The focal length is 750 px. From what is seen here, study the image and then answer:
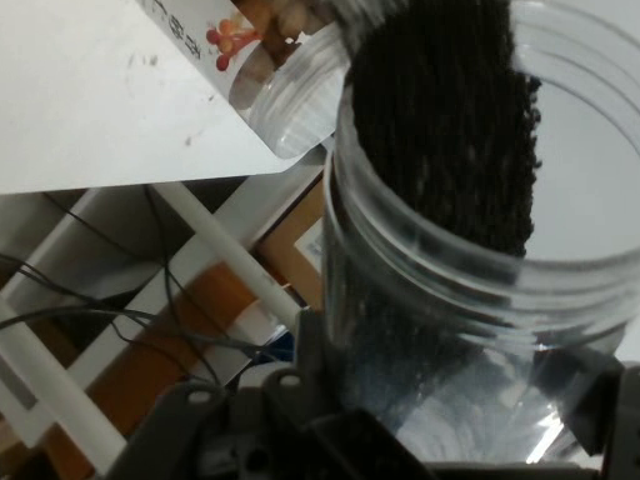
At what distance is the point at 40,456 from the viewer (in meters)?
1.646

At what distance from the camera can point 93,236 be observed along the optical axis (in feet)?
4.620

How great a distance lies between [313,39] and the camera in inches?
11.30

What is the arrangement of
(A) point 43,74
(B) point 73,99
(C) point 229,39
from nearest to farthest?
(C) point 229,39 < (A) point 43,74 < (B) point 73,99

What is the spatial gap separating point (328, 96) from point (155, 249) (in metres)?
1.346

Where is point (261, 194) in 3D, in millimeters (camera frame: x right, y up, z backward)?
(-102, 80, -1326)

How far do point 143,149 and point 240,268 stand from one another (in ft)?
2.313

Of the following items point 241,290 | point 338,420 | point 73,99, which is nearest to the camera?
point 338,420

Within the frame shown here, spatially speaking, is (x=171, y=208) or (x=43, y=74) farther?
(x=171, y=208)

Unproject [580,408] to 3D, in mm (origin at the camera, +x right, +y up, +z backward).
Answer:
(53, -34, -154)

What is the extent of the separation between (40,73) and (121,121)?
98 mm

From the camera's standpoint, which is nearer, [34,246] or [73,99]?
[73,99]

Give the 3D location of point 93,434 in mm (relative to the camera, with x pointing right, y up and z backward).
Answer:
(-235, -202, -783)

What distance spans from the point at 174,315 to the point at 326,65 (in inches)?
45.11

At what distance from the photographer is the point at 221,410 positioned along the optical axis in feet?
0.445

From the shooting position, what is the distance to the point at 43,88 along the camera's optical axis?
14.96 inches

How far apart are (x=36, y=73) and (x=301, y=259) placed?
107.2 cm

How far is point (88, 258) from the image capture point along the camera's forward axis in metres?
1.468

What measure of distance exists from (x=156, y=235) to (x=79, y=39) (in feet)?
3.902

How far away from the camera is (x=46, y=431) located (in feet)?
5.215

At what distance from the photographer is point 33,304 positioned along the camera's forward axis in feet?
4.878

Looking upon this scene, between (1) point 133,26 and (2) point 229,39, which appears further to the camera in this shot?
(1) point 133,26

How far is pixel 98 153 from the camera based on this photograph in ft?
1.564
